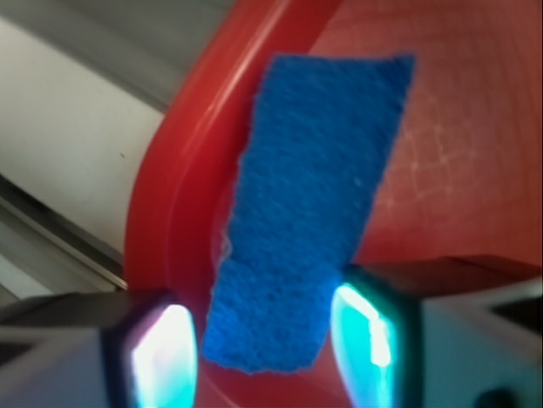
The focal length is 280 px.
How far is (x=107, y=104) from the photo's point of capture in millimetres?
78
